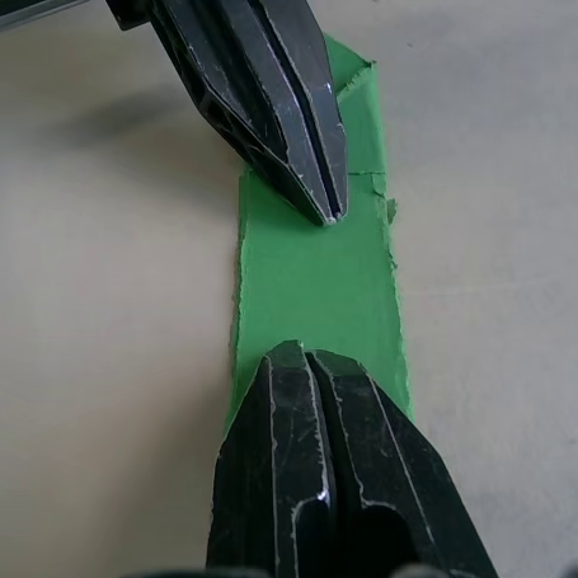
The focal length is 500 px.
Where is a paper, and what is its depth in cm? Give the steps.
Position in the image: (319, 287)
Endpoints: (239, 238), (392, 226)
Apparent size = √((392 − 239)² + (238 − 226)²) = 153 px
True size ≈ 3.9 cm
Distance from the camera = focal length × true size / apparent size = 500 × 3.9 / 153 = 12.7 cm
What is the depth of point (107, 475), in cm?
10.0
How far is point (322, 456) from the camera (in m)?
0.063
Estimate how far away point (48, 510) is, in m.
0.098
